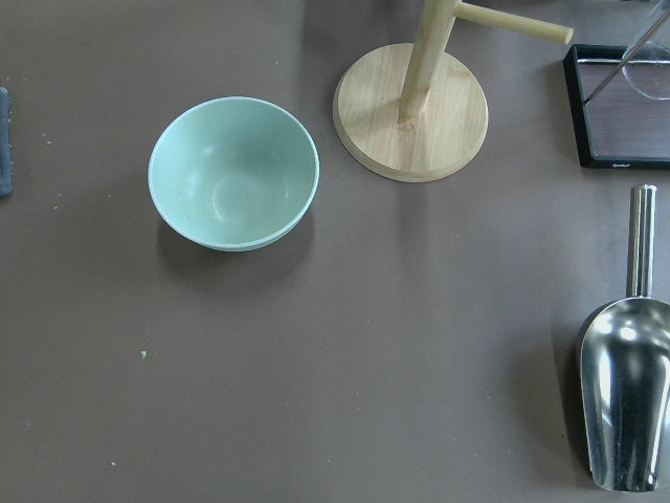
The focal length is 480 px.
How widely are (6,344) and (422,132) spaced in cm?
39.8

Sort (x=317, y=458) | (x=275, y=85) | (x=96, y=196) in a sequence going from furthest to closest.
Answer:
(x=275, y=85), (x=96, y=196), (x=317, y=458)

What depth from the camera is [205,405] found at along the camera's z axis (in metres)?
0.38

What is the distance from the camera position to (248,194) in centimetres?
42.7

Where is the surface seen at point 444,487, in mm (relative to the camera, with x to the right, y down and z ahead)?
(82, 180, 367)

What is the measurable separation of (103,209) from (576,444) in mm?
441

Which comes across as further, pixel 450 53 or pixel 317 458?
pixel 450 53

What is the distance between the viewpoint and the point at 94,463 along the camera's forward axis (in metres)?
0.36

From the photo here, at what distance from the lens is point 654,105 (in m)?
0.48

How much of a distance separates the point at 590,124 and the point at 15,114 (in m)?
0.55

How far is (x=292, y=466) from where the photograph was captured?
36.8 centimetres

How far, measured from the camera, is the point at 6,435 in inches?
14.43

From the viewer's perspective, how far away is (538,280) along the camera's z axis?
0.42 meters

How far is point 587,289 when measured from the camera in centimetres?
42.2

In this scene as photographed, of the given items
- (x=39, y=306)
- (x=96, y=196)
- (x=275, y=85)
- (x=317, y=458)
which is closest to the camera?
(x=317, y=458)

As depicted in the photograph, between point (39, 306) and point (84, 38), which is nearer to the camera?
point (39, 306)

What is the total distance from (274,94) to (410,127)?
0.14 meters

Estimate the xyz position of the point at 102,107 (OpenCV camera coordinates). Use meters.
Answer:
(-0.224, -0.136, 0.461)

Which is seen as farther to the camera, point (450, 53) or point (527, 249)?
point (450, 53)

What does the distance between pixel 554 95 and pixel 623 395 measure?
0.29m

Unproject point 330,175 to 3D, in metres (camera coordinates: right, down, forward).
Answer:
(-0.006, -0.069, 0.447)

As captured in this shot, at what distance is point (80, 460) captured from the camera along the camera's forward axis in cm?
36.3

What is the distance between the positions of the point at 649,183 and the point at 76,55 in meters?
0.57
